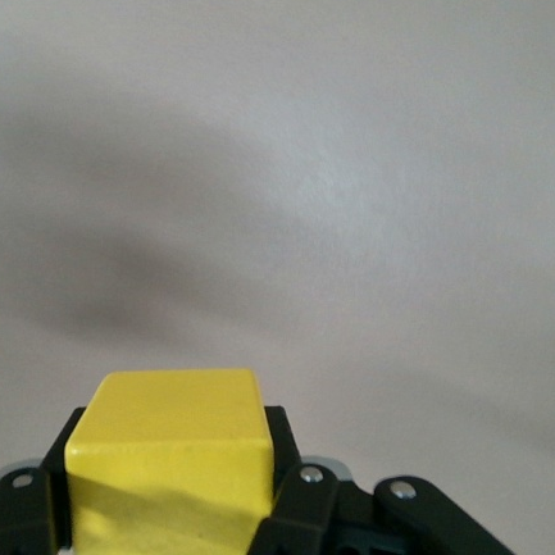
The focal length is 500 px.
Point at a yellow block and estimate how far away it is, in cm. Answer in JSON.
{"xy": [172, 454], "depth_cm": 11.9}
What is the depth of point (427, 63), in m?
0.274
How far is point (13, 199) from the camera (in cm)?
29.1
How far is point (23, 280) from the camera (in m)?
0.300
